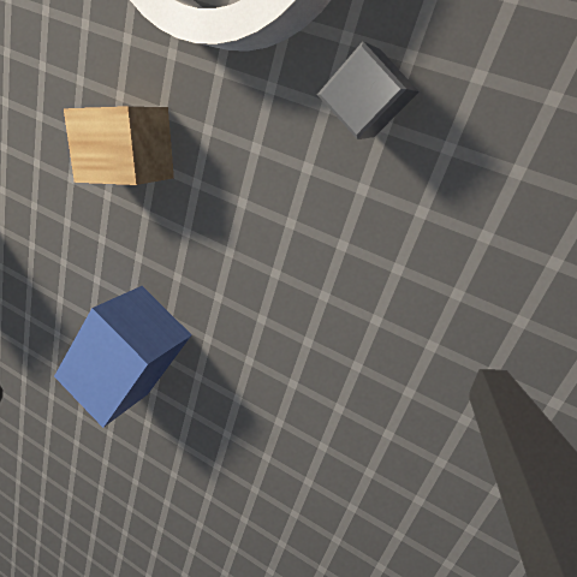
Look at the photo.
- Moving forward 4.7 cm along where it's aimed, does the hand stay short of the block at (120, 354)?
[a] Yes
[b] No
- a
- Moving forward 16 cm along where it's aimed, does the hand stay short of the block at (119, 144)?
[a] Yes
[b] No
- b
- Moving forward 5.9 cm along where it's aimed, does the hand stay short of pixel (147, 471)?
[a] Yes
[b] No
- a
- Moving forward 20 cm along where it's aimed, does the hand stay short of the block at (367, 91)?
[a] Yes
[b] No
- b
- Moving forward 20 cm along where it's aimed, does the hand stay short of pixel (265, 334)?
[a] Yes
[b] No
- b
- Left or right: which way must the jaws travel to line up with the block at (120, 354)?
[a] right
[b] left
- b
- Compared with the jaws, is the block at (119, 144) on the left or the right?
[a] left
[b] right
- a
